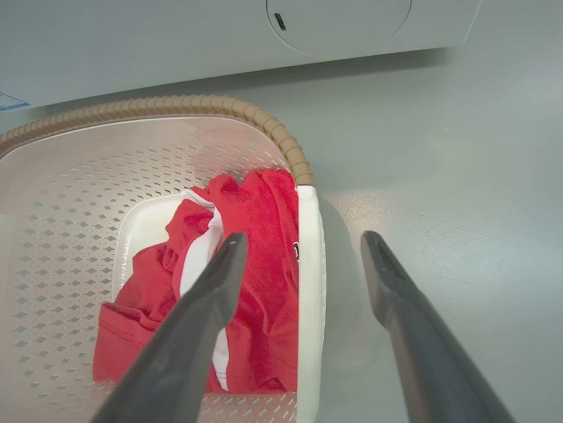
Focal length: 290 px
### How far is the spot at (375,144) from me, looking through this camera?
28.5 cm

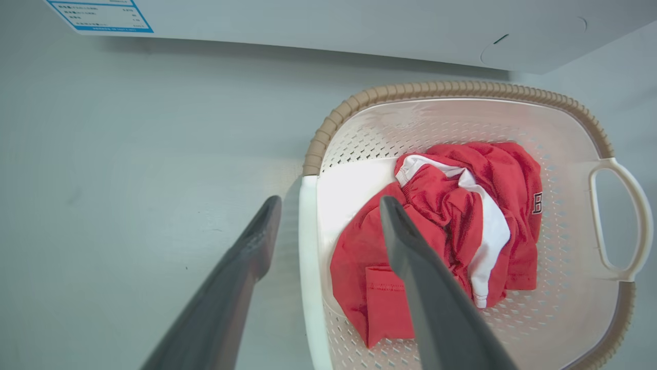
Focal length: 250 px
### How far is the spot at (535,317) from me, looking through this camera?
23.4 cm

